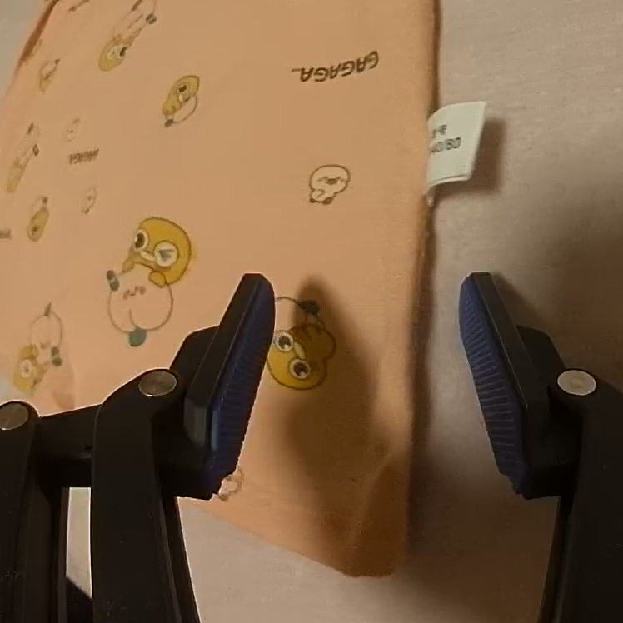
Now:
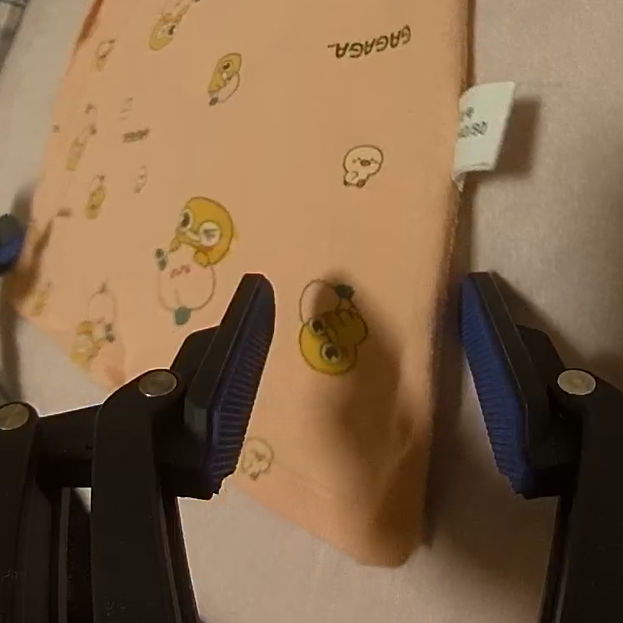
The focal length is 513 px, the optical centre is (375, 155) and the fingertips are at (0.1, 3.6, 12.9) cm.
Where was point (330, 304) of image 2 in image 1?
[296, 319]
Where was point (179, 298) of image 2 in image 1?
[133, 319]
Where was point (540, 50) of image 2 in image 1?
[502, 75]
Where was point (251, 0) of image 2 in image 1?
[209, 24]
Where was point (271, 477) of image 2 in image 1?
[241, 497]
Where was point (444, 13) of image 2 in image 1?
[411, 40]
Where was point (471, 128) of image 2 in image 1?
[445, 143]
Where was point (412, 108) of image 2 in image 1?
[379, 129]
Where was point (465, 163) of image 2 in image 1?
[439, 176]
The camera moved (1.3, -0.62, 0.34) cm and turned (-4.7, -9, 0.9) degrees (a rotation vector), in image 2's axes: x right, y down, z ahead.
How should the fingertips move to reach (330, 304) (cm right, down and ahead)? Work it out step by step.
In image 1: (296, 319)
Lens distortion: small
Corrected for the turn = (296, 319) rotated by (4.7, 9, -0.9) degrees = (380, 273)
Shift in x = 380 - 330 = 50 px
Pixels from centre = 380 - 375 = 5 px
Depth = (focal length · move right - pixels from centre · move ahead) / shift = (513 · 1.3 - 5 · 0.34) / 50 = (666.9 - 1.7) / 50 = 665.2 / 50 = 13.3 cm
Right of the camera = (x - centre x) · depth / focal length = (330 - 375) · 13.3 / 513 = -1.2 cm
Down from the camera = (y - centre y) · depth / focal length = (304 - 155) · 13.3 / 513 = 3.9 cm
Offset = (right, down, depth) - fingertips = (-1.2, 3.9, 13.3) - (0.1, 3.6, 12.9) = (-1.3, 0.3, 0.4) cm
Would the fingertips close on that exact spot? yes
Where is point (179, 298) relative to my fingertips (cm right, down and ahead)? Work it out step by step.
In image 1: (133, 319)
Lens distortion: too large to triangulate
Depth by eye ≈ 17.0 cm
Right of the camera ≈ -7.1 cm
Down from the camera ≈ 5.1 cm
Offset = (right, down, depth) - fingertips = (-7.1, 5.1, 17.0) - (0.1, 3.6, 12.9) = (-7.2, 1.5, 4.1) cm
Would the fingertips close on that exact spot? no
